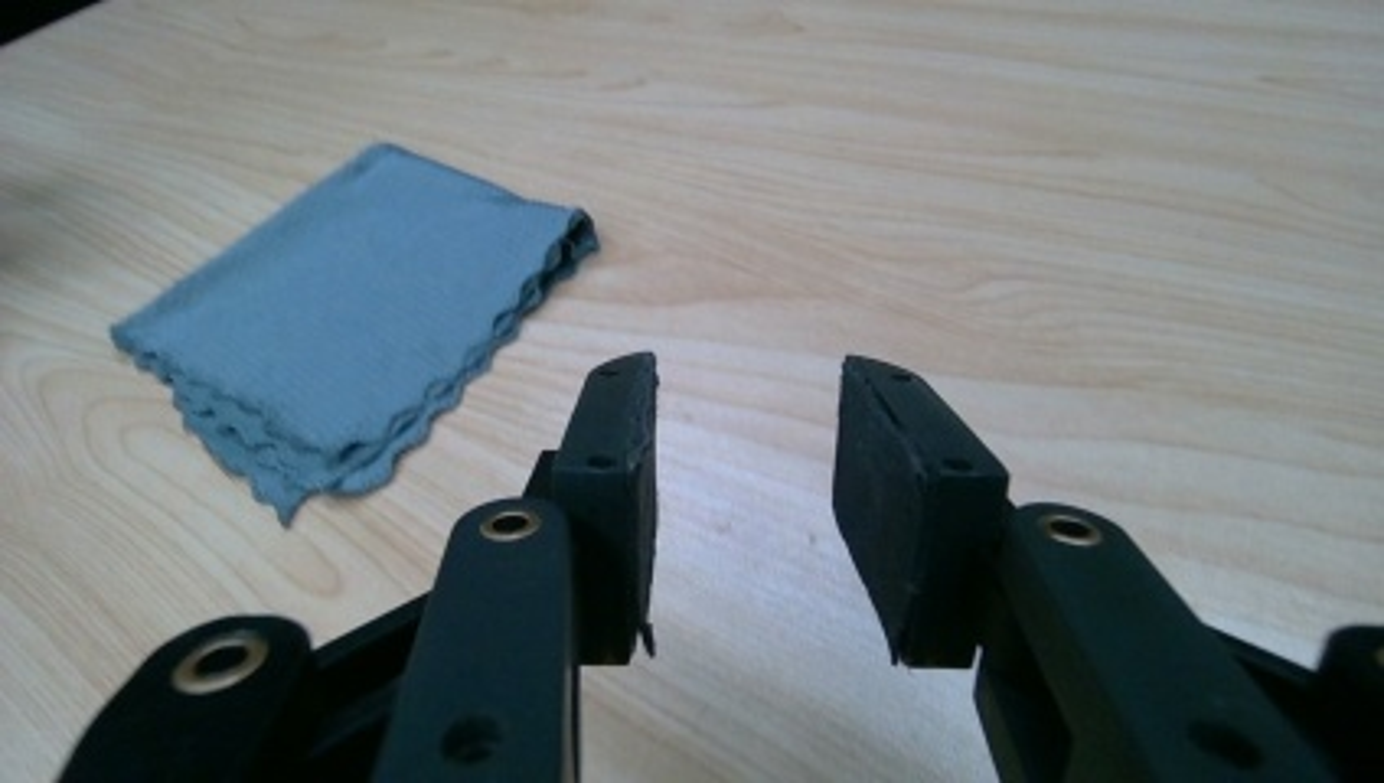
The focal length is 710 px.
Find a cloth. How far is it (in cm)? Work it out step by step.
Pixel: (318, 340)
Edge pixels: (206, 442), (498, 186)
Size in pixels = sqrt((498 - 206)^2 + (442 - 186)^2) = 388 px
Physical size ≈ 12.5 cm
Distance = focal length * physical size / size in pixels = 710 * 12.5 / 388 = 22.9 cm
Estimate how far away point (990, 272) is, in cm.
20.1
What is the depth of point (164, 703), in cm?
5.3
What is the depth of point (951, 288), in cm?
19.9
